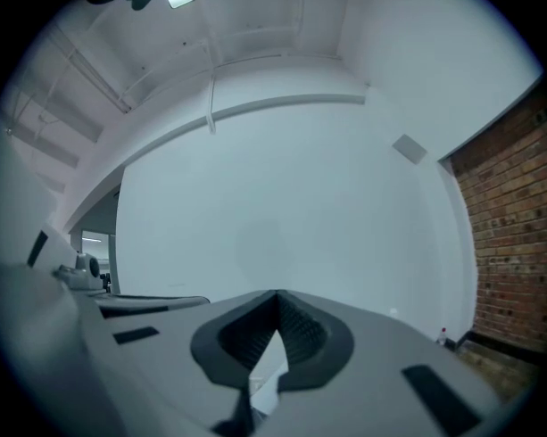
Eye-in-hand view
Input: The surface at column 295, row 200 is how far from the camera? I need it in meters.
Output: 0.665 meters
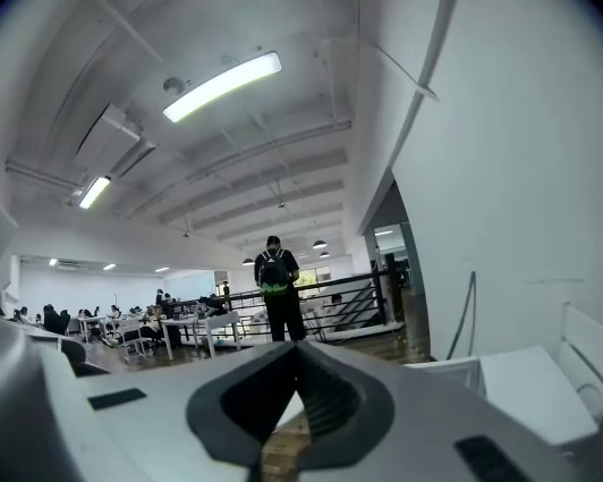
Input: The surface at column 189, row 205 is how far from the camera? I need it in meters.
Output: 4.106 meters
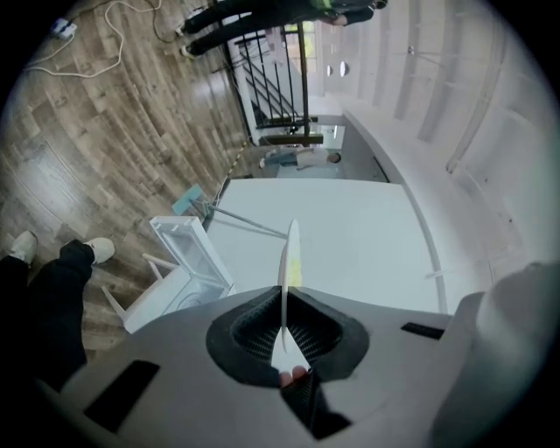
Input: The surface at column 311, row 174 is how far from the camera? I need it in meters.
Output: 3.792 meters
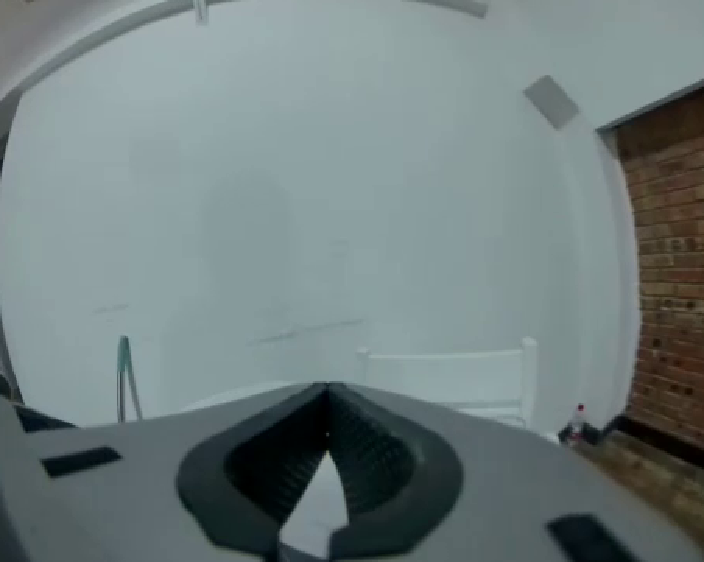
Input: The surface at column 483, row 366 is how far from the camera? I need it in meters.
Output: 0.412 meters
